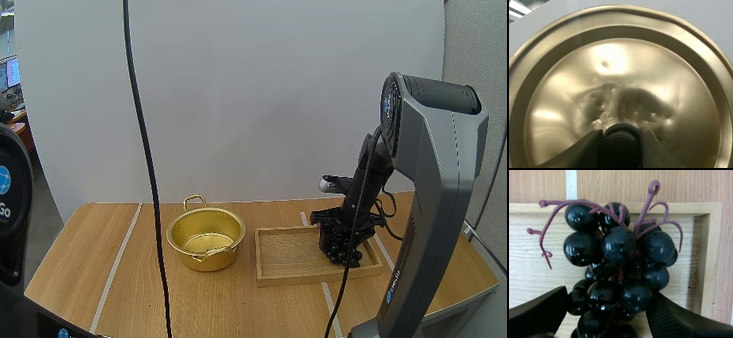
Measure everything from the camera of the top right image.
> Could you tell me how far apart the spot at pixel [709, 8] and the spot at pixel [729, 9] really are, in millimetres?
Straight line: 41 millimetres.
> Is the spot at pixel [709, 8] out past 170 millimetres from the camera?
Yes.
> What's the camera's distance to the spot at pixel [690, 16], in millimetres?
384 millimetres or so.
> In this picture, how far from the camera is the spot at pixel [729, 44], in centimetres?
Maybe 37.5 centimetres.
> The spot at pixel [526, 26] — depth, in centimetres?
It's 41.1 centimetres away.
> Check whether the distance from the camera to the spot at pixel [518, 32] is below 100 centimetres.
Yes.
